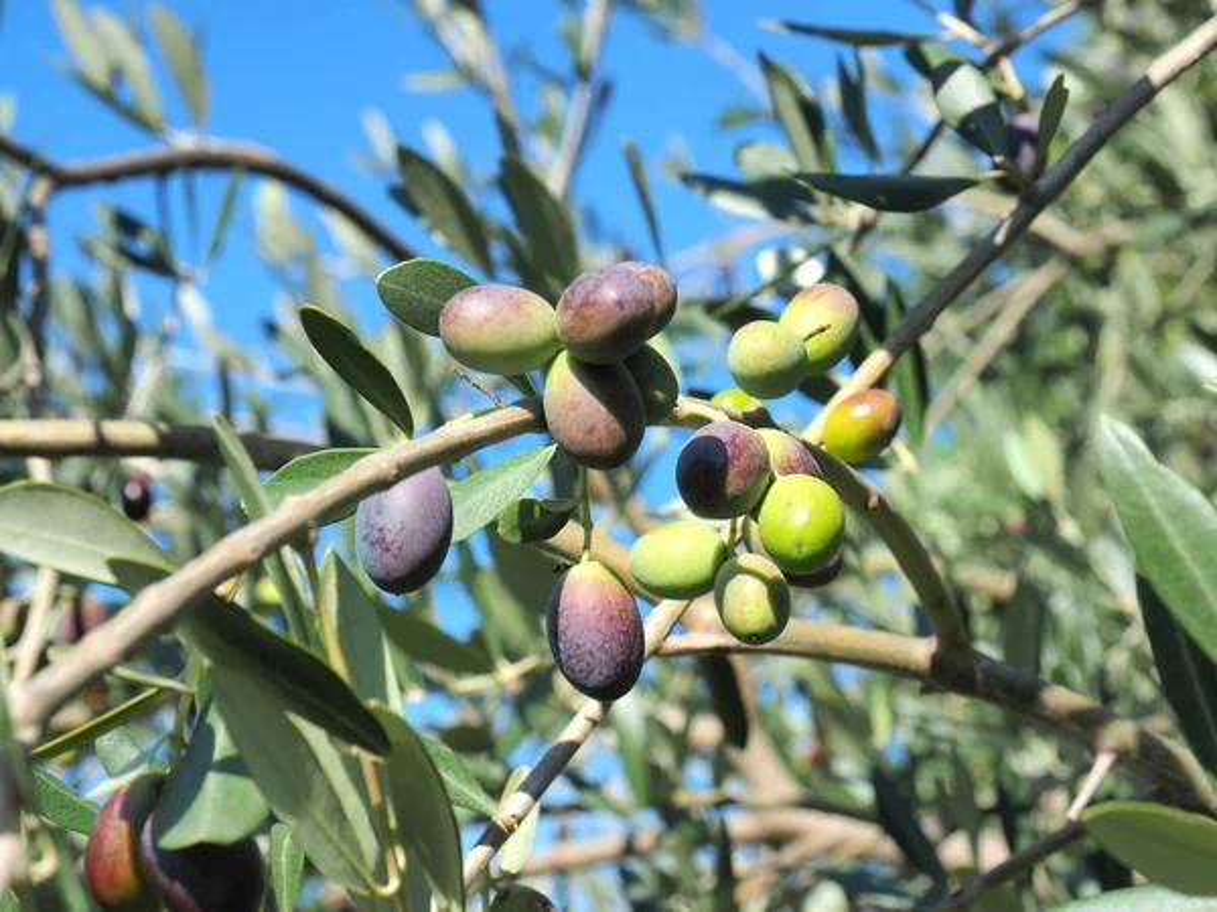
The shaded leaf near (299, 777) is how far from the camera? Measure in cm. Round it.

35 centimetres

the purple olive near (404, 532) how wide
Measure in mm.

18 millimetres

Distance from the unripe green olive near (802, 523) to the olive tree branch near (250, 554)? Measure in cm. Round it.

12 centimetres

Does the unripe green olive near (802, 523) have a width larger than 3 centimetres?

nope

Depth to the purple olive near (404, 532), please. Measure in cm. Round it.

38 centimetres

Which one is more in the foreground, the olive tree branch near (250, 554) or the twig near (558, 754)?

the olive tree branch

